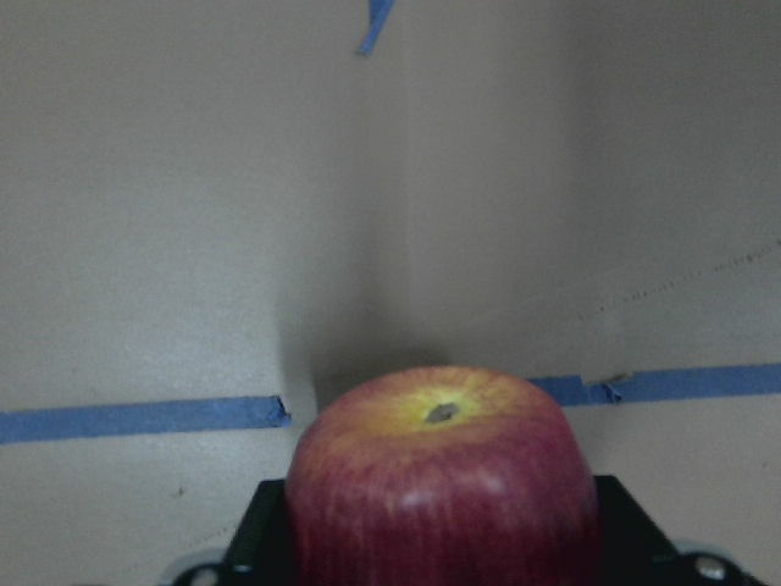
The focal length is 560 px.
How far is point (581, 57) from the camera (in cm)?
15.4
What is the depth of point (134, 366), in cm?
16.2
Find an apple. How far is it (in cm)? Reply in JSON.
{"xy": [437, 475], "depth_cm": 11.6}
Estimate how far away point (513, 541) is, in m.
0.111
